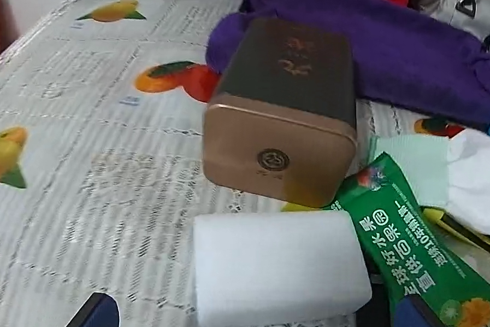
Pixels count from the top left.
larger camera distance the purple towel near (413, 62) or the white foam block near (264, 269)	purple towel
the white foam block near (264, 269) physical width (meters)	0.053
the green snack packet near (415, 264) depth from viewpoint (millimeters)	160
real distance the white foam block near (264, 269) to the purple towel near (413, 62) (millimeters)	331
